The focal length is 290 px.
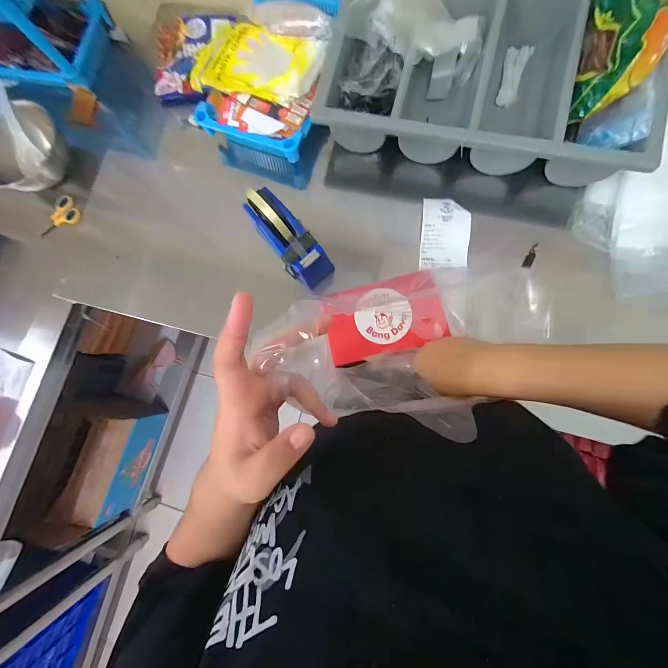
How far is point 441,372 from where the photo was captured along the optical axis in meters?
0.321

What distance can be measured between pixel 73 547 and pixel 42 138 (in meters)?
1.205

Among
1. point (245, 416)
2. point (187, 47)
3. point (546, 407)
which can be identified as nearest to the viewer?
point (245, 416)

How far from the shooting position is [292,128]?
49.6 cm

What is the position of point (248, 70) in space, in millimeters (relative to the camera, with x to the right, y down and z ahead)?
(-147, -453, 500)

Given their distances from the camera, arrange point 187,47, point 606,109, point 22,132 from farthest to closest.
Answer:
point 22,132, point 187,47, point 606,109

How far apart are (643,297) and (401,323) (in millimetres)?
376

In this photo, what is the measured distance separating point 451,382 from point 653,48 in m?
0.530

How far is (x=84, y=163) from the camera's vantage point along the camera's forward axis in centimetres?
69.0

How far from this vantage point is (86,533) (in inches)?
38.93

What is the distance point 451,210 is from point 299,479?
474mm

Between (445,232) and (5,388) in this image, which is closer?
(445,232)

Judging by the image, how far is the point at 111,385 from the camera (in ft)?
3.713

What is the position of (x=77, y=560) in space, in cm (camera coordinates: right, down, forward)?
(-81.7, 72.1, 92.4)

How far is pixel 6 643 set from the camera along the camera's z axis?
0.771 meters

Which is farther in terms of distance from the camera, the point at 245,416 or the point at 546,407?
the point at 546,407

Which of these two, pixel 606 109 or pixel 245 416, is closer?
pixel 245 416

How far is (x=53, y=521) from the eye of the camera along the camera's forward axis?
3.047ft

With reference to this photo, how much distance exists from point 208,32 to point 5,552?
3.868 ft

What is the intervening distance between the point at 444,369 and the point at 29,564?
135.9 centimetres

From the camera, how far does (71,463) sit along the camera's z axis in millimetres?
1000

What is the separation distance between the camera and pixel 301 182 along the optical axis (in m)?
0.591

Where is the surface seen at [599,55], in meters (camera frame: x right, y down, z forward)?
(0.394, -0.414, 0.432)
